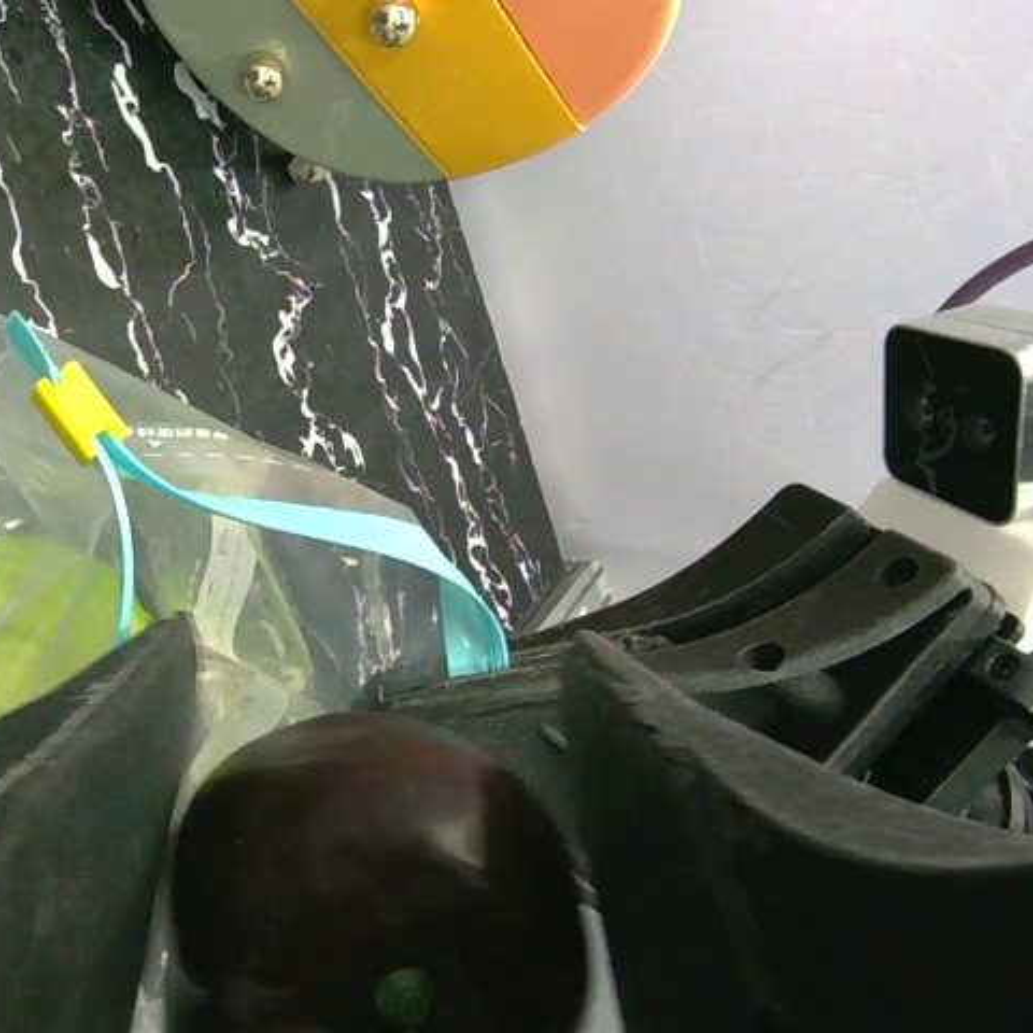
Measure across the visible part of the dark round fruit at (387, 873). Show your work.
Physical size ≈ 5.4 cm
Edge pixels: (173, 873), (571, 873)
Apparent size = 571 - 173 = 398 px
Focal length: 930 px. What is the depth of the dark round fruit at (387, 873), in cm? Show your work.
Distance = focal length * physical size / apparent size = 930 * 5.4 / 398 = 12.6 cm
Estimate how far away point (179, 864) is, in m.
0.13
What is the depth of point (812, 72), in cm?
58.1
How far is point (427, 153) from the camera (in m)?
0.49
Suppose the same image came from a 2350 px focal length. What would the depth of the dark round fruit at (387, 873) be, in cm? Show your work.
Distance = focal length * physical size / apparent size = 2350 * 5.4 / 398 = 31.9 cm
